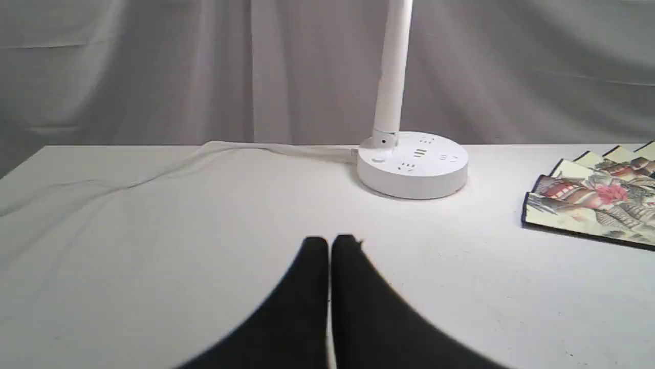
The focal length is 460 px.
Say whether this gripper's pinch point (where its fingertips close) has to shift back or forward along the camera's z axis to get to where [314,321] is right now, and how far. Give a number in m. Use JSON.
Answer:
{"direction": "back", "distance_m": 0.045}

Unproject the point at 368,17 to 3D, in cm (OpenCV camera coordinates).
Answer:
(13.4, -40.3, 133.3)

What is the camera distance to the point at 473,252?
1.515ft

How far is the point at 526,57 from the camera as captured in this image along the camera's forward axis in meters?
1.462

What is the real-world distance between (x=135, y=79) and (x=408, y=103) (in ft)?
2.886

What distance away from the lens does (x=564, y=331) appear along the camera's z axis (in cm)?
37.0

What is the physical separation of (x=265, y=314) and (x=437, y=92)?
1517 mm

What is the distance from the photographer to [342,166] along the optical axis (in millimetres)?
642

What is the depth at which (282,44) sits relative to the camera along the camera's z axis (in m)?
1.370

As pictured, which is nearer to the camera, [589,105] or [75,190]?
[75,190]

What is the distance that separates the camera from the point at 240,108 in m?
1.443

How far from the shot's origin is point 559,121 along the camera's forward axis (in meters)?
1.535

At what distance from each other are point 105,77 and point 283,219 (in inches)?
46.72

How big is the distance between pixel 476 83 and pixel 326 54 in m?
0.513

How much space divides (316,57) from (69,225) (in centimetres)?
97.7

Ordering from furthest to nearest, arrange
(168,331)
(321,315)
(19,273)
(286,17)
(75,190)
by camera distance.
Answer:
1. (286,17)
2. (75,190)
3. (19,273)
4. (168,331)
5. (321,315)

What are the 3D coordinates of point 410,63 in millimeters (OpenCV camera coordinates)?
(284, -304, 1492)

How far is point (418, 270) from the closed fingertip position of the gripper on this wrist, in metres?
0.338

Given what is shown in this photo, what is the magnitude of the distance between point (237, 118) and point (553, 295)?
3.858 feet

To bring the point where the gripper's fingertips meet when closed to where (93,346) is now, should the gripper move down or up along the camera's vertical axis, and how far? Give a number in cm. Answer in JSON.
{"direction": "down", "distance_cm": 11.7}

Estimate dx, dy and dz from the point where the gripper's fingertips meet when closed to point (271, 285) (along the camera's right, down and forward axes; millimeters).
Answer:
(-48, 87, 300)

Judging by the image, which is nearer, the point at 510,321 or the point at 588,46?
the point at 510,321

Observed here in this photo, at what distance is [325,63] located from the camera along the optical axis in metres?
1.381

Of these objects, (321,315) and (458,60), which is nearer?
(321,315)

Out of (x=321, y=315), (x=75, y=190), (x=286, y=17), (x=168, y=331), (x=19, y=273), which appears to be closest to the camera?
(x=321, y=315)

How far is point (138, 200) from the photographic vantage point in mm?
561

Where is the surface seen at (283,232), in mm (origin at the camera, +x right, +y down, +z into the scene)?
(-42, 81, 498)
